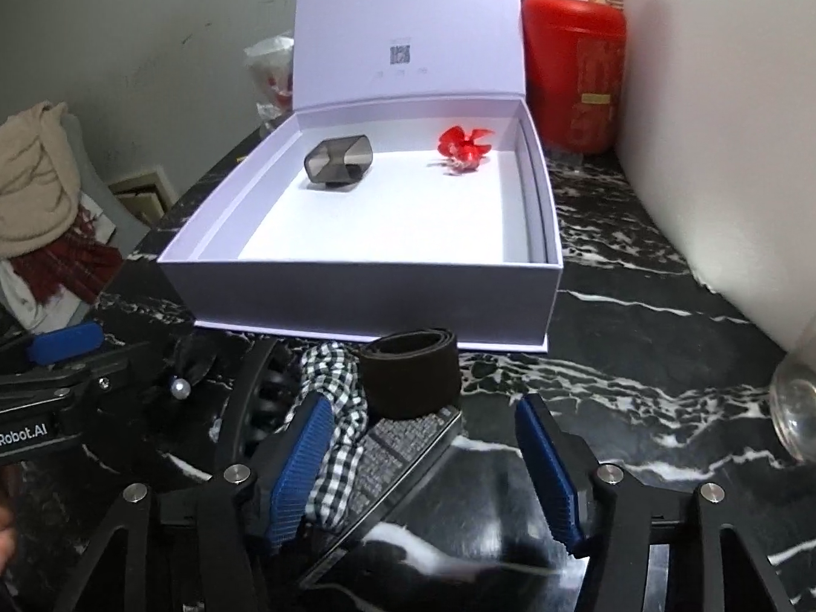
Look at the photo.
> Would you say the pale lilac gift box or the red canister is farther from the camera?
The pale lilac gift box
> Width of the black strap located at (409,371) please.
Roughly 40 mm
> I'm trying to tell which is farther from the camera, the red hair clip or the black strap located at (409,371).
The red hair clip
